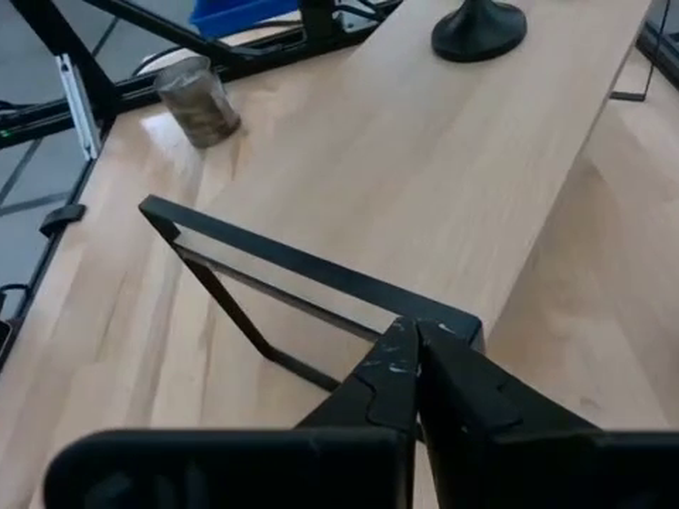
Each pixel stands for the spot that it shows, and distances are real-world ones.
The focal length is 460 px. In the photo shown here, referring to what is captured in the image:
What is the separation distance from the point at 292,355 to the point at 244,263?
0.159 meters

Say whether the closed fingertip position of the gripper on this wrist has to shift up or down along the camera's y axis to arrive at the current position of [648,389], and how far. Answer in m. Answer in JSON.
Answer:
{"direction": "down", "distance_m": 0.072}

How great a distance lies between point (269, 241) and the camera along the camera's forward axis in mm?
217

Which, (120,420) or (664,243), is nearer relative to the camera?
(664,243)

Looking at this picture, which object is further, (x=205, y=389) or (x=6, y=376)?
(x=6, y=376)

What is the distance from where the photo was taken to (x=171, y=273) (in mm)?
505

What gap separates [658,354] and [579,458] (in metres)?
0.347

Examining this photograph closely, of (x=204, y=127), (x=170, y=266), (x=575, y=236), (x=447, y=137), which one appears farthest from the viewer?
(x=204, y=127)

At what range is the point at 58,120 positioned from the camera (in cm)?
81.4

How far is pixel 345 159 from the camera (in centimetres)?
30.5

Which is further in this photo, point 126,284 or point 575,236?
point 126,284

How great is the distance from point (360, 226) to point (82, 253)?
0.451 m

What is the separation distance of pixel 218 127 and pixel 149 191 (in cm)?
12.4

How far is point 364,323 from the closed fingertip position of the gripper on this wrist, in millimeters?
109

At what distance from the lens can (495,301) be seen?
0.665ft

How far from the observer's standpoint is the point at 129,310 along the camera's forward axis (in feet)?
1.598

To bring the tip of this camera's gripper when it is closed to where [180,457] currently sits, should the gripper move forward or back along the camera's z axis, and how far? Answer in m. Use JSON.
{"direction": "back", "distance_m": 0.073}

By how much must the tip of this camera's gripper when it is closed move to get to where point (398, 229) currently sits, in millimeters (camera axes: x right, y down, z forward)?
(15, -33, 142)

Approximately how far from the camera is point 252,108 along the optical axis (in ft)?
2.232

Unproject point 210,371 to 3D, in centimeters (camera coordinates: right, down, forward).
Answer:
(-11.4, 10.3, 41.2)

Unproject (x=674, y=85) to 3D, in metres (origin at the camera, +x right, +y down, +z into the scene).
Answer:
(0.365, -0.185, 0.476)

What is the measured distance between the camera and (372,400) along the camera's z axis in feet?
0.216

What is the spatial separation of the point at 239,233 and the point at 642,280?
0.312 meters

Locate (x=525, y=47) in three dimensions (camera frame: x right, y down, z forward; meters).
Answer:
(0.137, -0.152, 0.328)

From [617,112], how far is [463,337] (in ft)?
1.459

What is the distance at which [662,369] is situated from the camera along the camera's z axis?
0.299 m

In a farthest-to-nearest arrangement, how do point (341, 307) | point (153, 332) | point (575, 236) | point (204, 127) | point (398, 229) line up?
point (204, 127) → point (153, 332) → point (575, 236) → point (398, 229) → point (341, 307)
